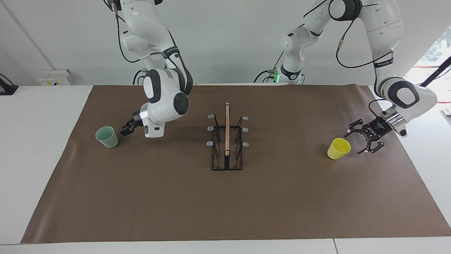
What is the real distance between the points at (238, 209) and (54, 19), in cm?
178.1
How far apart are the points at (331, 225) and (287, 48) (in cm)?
83.9
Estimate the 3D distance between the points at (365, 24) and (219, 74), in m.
1.309
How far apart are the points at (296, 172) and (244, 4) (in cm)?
119.5
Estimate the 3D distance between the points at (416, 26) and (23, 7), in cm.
283.7
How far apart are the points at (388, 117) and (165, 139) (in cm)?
95.9
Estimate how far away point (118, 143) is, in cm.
100.3
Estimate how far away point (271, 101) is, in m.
1.179
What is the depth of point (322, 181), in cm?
91.4
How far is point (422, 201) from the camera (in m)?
0.885
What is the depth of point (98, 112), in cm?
111.3
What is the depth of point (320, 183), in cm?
90.6
